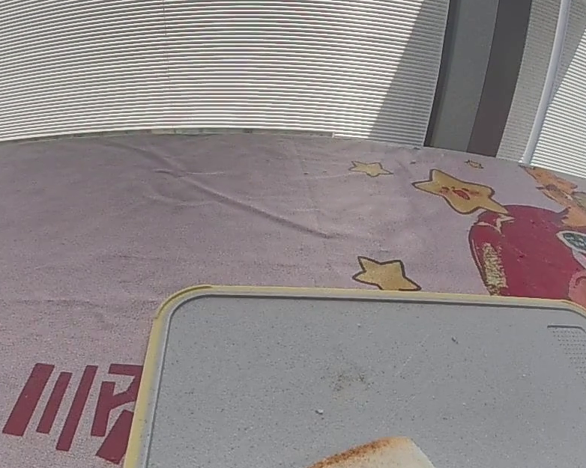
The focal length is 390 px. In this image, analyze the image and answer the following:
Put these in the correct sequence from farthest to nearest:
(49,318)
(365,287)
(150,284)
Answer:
1. (365,287)
2. (150,284)
3. (49,318)

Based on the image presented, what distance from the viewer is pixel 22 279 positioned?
187mm

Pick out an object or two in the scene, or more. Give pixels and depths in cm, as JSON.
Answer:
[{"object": "grey cutting board", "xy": [464, 414], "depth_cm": 15.1}]

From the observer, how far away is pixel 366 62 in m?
0.728

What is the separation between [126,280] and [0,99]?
798mm

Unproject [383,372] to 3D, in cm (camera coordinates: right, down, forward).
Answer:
(4.0, 5.6, 16.3)

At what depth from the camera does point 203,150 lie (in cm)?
37.4

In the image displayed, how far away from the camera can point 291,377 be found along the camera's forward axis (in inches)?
6.04

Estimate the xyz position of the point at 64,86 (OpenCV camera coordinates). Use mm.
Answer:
(-433, -321, 697)

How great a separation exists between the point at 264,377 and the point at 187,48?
690 mm

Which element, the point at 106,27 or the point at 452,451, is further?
the point at 106,27

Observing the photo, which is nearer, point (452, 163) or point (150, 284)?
point (150, 284)

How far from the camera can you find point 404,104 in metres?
0.783

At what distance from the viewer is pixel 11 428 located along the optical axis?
11.0cm

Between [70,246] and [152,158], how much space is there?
155 millimetres

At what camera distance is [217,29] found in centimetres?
67.7

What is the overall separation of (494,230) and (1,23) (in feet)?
2.881

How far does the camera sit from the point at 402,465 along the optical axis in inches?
4.46
